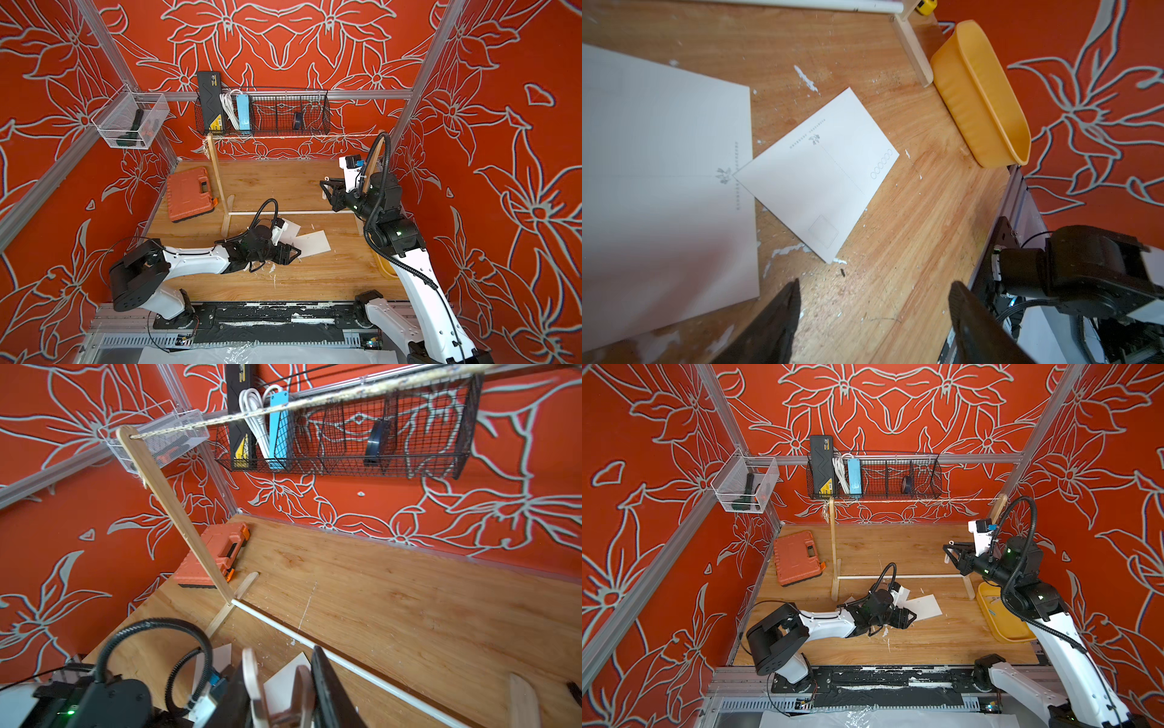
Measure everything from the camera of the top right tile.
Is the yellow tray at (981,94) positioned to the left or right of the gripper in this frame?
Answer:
right
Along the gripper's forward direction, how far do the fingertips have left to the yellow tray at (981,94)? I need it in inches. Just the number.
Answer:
10.3
